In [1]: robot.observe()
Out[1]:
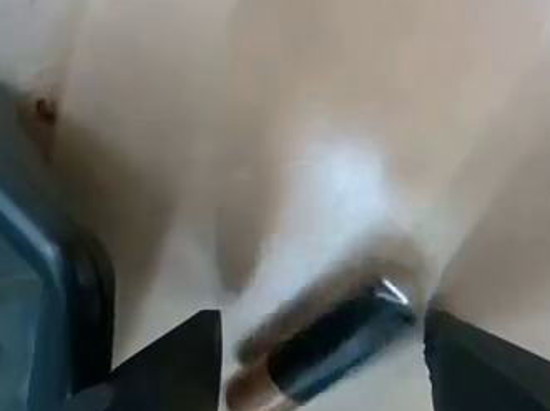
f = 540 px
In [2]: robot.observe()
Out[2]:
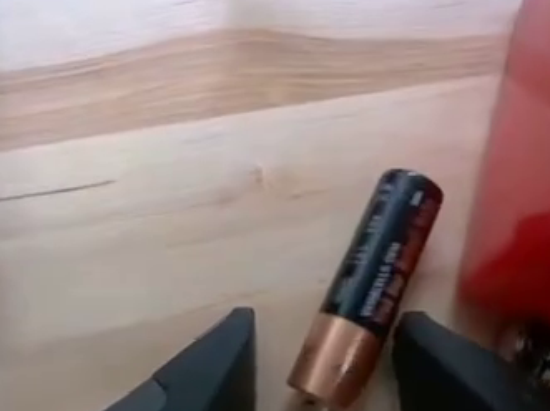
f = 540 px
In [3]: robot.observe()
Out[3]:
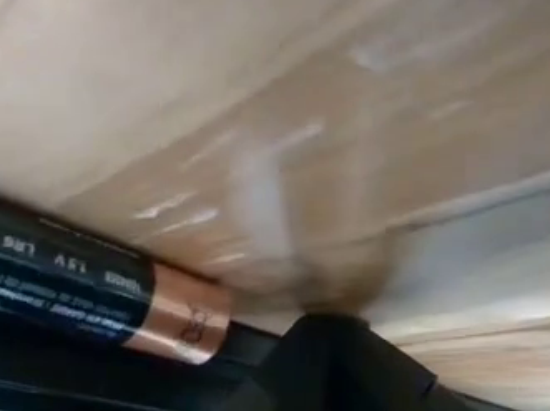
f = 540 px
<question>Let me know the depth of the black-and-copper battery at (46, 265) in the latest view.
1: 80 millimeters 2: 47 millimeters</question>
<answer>1</answer>
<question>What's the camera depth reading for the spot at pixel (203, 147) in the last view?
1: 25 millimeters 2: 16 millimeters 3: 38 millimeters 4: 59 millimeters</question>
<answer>4</answer>
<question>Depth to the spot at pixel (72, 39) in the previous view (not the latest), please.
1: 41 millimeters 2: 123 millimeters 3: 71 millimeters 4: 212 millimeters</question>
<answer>2</answer>
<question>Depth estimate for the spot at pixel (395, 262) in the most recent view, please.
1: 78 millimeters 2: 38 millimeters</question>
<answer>1</answer>
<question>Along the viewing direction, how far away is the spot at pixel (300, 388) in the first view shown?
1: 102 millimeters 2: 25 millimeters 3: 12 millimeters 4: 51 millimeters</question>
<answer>1</answer>
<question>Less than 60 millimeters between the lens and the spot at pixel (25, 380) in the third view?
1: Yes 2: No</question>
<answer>2</answer>
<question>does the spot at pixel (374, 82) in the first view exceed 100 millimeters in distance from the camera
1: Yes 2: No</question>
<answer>2</answer>
